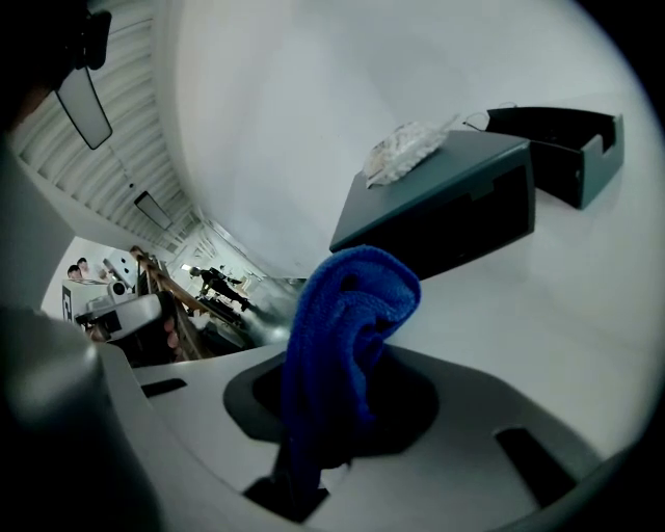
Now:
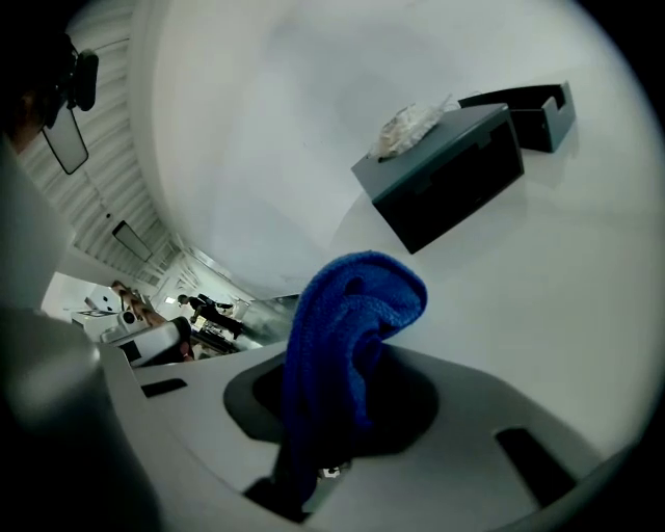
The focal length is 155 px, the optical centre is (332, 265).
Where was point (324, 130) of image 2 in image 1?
[343, 124]
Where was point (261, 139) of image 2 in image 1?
[280, 128]
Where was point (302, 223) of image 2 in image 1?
[316, 214]
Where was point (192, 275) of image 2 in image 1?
[210, 246]
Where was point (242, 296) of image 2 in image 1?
[255, 271]
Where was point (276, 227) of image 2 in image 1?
[291, 213]
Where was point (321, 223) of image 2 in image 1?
[334, 217]
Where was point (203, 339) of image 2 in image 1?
[211, 307]
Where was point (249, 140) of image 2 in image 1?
[269, 128]
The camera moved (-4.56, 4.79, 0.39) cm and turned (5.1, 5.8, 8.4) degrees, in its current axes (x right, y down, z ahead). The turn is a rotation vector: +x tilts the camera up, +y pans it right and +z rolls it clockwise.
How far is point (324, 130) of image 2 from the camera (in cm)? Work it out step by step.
In image 1: (343, 124)
Lens distortion: too large to triangulate
Depth ~ 43.0 cm
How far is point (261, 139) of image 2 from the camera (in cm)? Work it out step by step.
In image 1: (280, 128)
Lens distortion: too large to triangulate
Depth ~ 50.7 cm
